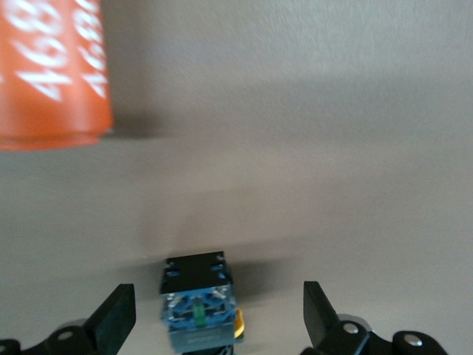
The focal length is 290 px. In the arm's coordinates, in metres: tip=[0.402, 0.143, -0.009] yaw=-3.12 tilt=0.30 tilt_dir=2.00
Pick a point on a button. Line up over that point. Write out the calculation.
Button: pixel (199, 310)
Where the gripper would land: (220, 289)
Error right in the picture ≈ -0.013 m
Error up in the picture ≈ 0.007 m, ignoring height (the point only appears below the landing spot because of the viewpoint)
Picture right, in the arm's axes = (cos(yaw), sin(yaw)) = (cos(-3.12), sin(-3.12)) = (-1.000, -0.022)
Picture up, in the arm's axes = (-sin(yaw), cos(yaw)) = (0.022, -1.000)
Move = error right × picture right + error up × picture up = -0.013 × (-1.000, -0.022) + 0.007 × (0.022, -1.000) = (0.013, -0.007) m
Target = tip + move = (0.402, 0.143) + (0.013, -0.007) = (0.415, 0.136) m
Distance to move = √(0.013² + (-0.007)²) = 0.015 m
Lined up to begin with (within 0.02 m)? 0.015 < 0.02, so yes
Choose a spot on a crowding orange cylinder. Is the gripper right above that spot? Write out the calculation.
Crowding orange cylinder: pixel (52, 75)
Where the gripper would land: (220, 289)
Error right in the picture ≈ -0.050 m
Error up in the picture ≈ 0.116 m
Picture right, in the arm's axes = (cos(yaw), sin(yaw)) = (cos(-3.12), sin(-3.12)) = (-1.000, -0.022)
Picture up, in the arm's axes = (-sin(yaw), cos(yaw)) = (0.022, -1.000)
Move = error right × picture right + error up × picture up = -0.050 × (-1.000, -0.022) + 0.116 × (0.022, -1.000) = (0.053, -0.115) m
Target = tip + move = (0.402, 0.143) + (0.053, -0.115) = (0.455, 0.028) m
Distance to move = √(0.053² + (-0.115)²) = 0.127 m
Lined up (within 0.02 m)? 0.127 ≥ 0.02, so no
